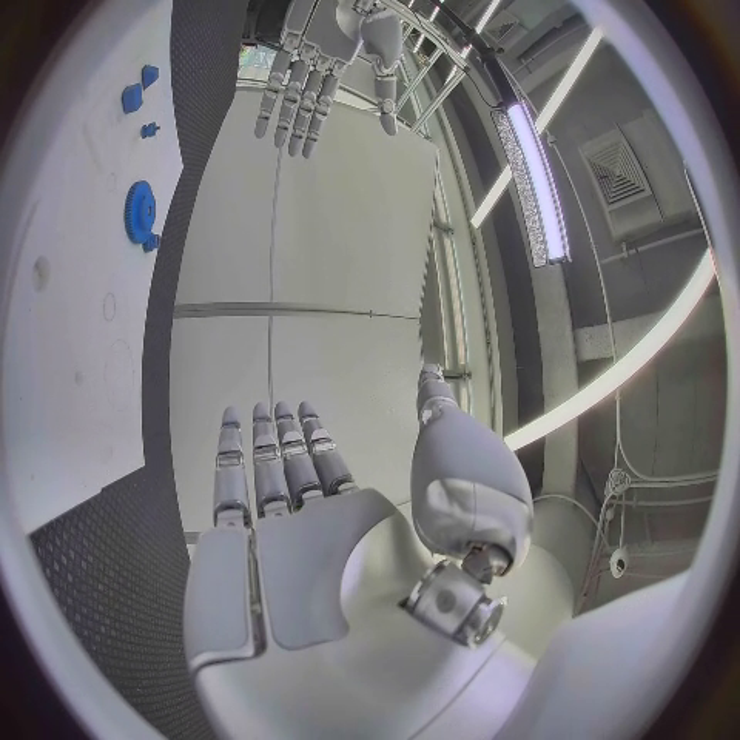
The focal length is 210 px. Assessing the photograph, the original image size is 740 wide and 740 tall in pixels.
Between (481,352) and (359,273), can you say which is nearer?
(359,273)

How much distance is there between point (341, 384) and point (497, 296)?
1447mm

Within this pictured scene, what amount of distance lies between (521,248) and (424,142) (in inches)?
44.23

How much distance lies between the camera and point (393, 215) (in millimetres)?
1001

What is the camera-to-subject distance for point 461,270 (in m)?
1.777

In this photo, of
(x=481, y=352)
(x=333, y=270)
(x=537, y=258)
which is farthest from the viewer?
(x=481, y=352)

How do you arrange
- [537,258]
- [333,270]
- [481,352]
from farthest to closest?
[481,352]
[333,270]
[537,258]

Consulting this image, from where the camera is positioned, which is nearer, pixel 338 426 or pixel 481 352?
pixel 338 426

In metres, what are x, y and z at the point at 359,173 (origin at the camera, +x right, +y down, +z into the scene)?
(-0.012, -0.786, 0.864)

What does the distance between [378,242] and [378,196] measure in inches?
7.97

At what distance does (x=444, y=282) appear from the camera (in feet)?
5.844

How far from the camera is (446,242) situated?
181.2 cm

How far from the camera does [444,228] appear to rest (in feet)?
5.901

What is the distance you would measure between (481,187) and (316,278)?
175.4 cm

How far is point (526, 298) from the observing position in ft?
4.589

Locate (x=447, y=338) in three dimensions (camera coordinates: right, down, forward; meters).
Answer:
(0.768, -0.224, 1.767)

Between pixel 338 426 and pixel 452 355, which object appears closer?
pixel 338 426

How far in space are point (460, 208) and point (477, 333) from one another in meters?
1.030

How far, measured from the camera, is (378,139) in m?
0.828

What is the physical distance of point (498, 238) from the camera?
1.497m

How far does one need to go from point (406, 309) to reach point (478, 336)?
96.4 centimetres

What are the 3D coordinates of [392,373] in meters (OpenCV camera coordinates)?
(0.165, 0.019, 1.136)

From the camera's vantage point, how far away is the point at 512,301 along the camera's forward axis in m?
1.494
